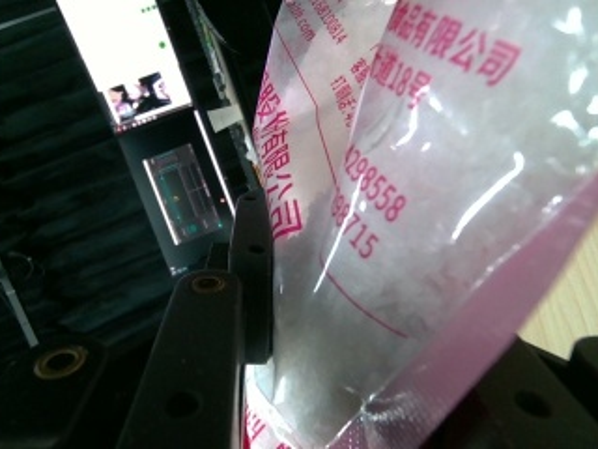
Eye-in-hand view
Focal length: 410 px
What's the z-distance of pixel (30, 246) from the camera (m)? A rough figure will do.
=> Its depth is about 2.4 meters.
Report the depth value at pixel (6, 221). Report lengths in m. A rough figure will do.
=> Somewhere near 2.3 meters.
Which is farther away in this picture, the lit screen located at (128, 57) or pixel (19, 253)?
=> Probably pixel (19, 253).
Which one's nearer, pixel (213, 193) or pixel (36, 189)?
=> Pixel (213, 193) is closer.
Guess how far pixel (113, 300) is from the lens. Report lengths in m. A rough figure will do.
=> Somewhere near 2.5 meters.
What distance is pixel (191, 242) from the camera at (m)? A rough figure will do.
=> It's 1.9 meters away.
